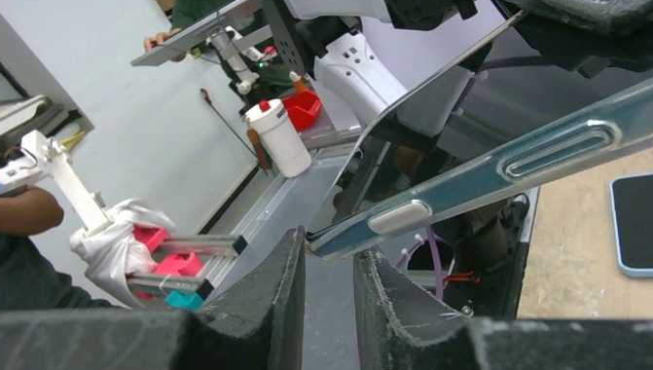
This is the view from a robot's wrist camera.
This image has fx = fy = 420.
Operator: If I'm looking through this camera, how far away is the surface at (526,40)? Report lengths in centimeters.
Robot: Roughly 11.7 cm.
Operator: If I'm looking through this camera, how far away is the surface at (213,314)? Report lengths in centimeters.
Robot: Roughly 7.4 cm.
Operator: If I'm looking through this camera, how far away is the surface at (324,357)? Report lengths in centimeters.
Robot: Roughly 51.1 cm.
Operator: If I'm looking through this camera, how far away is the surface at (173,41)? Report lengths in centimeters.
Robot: Roughly 111.6 cm.
